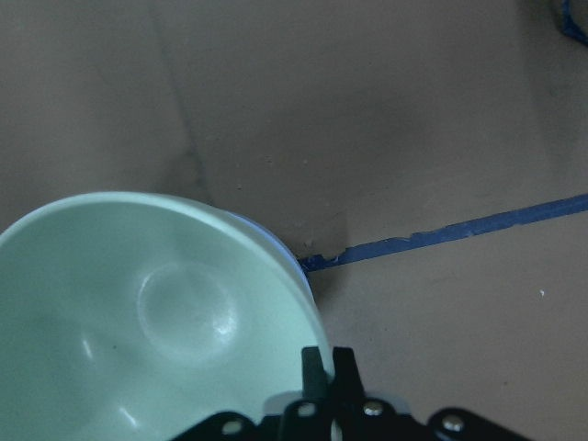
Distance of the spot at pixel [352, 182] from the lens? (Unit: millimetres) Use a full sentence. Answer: The depth of the spot at pixel [352, 182] is 265 millimetres.
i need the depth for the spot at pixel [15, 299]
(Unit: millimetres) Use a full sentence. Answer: Seen from the camera, the spot at pixel [15, 299] lies at a depth of 162 millimetres.
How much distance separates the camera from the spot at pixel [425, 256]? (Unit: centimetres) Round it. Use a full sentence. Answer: In this image, the depth of the spot at pixel [425, 256] is roughly 27 centimetres.
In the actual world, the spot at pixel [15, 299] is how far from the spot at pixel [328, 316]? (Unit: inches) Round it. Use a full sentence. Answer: Taking depth into account, the spot at pixel [15, 299] and the spot at pixel [328, 316] are 7 inches apart.
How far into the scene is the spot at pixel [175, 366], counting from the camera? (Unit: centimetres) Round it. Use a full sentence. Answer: Looking through the camera, the spot at pixel [175, 366] is about 21 centimetres away.
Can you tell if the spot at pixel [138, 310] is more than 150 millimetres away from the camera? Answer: Yes.
